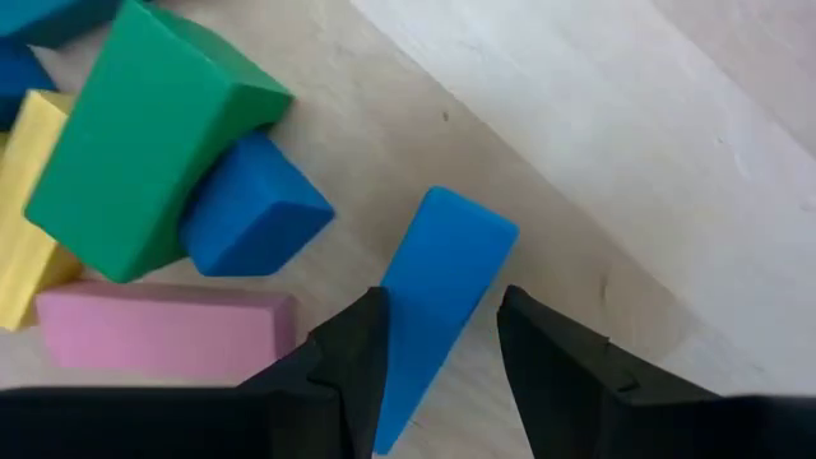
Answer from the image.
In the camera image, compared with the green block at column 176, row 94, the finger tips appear lower.
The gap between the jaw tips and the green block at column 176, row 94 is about 79 millimeters.
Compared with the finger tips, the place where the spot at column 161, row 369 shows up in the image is lower.
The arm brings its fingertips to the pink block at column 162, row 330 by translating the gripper 81 millimeters to the left, 12 millimeters down and 3 millimeters forward.
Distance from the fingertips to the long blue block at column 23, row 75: 132 millimeters.
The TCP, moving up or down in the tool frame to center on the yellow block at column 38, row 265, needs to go 6 millimeters up.
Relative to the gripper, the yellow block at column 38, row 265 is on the left.
